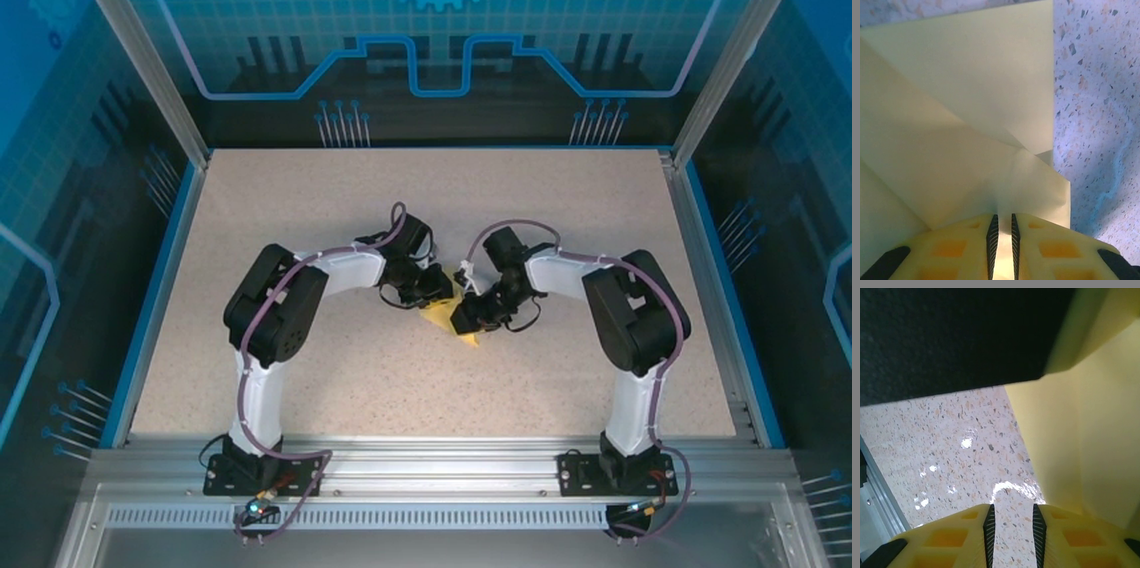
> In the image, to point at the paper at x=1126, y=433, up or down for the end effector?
up
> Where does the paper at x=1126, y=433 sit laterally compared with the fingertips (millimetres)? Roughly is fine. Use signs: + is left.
-36
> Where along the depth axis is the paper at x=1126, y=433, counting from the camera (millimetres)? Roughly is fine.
72
